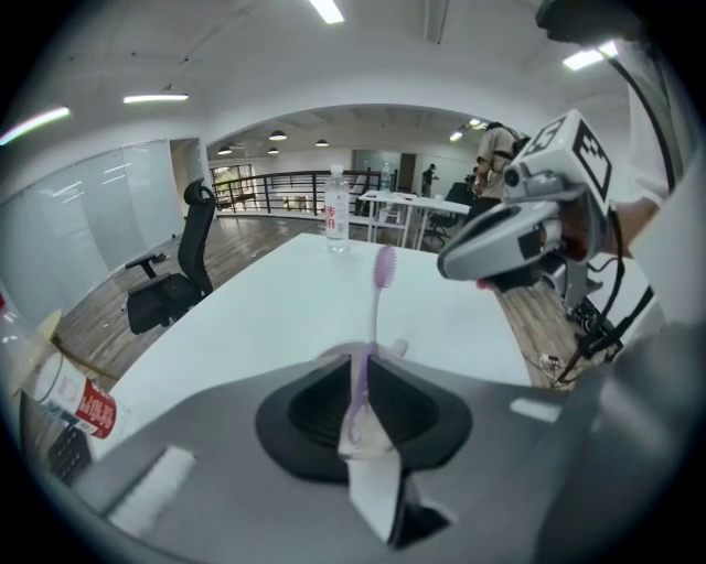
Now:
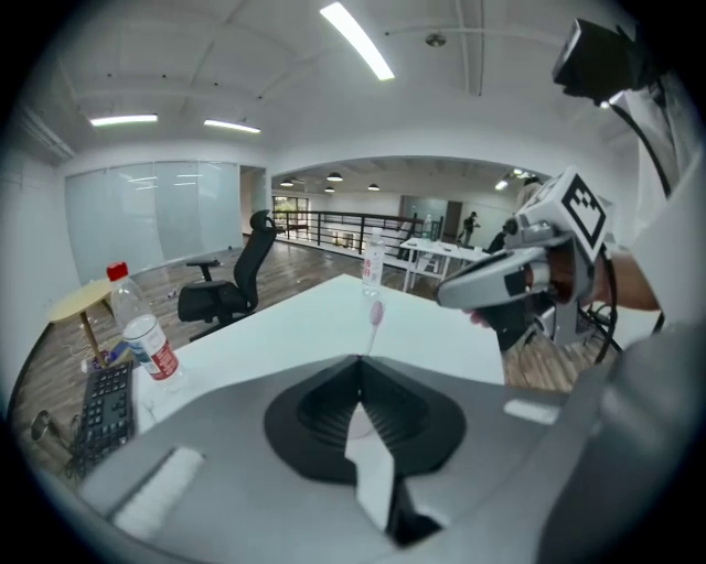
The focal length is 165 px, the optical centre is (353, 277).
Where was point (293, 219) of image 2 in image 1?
[238, 189]
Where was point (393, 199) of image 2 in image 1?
[344, 155]
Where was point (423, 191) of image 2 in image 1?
[375, 144]
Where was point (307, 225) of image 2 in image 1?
[253, 193]
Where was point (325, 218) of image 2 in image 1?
[273, 182]
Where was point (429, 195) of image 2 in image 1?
[382, 148]
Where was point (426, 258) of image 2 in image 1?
[386, 210]
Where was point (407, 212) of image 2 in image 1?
[360, 166]
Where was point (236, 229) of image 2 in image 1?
[177, 214]
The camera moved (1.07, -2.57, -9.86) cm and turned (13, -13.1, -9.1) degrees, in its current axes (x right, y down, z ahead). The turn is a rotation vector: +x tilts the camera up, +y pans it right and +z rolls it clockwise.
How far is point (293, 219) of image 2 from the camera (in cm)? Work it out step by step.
In image 1: (238, 189)
Lens distortion: too large to triangulate
Estimated depth ≈ 438.7 cm
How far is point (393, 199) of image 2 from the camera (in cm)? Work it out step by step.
In image 1: (344, 155)
Lens distortion: too large to triangulate
Estimated depth ≈ 449.5 cm
